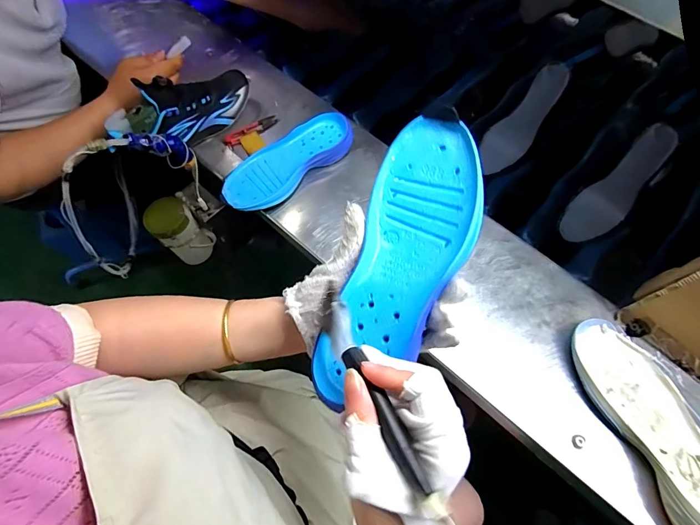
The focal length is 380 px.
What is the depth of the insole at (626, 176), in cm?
63.9
